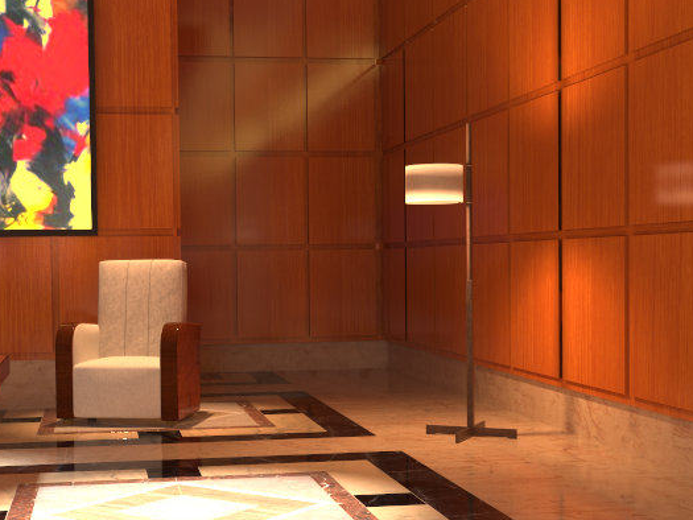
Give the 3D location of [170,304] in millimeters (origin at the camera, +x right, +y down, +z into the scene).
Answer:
(-1070, 269, 7079)

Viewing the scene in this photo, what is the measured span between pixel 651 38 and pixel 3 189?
13.6ft

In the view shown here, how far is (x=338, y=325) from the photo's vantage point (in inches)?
400

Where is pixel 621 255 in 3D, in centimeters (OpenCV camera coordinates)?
(130, -2, 563)

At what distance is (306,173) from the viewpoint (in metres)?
10.1

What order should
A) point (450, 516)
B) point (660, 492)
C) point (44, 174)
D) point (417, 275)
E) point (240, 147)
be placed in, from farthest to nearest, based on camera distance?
1. point (240, 147)
2. point (417, 275)
3. point (44, 174)
4. point (660, 492)
5. point (450, 516)

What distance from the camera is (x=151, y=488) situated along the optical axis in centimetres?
482

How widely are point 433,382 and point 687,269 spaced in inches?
160

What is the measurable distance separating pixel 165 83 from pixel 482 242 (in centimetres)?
232

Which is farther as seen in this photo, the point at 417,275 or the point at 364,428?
the point at 417,275

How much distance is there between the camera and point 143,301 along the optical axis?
23.3ft

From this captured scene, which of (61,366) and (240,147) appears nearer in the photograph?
(61,366)

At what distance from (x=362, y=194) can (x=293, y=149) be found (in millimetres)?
713

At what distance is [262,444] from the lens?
601cm

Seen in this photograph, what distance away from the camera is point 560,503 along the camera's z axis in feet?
14.8

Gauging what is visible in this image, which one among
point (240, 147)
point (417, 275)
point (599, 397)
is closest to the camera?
point (599, 397)

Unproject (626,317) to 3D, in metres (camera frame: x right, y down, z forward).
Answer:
(1.32, 0.27, 5.60)

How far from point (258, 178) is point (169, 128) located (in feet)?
7.75

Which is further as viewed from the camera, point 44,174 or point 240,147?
point 240,147

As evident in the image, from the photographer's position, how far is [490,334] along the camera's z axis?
24.5 ft

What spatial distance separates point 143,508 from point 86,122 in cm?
372

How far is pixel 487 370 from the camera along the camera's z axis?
7.68 meters

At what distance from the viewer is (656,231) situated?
17.5 feet
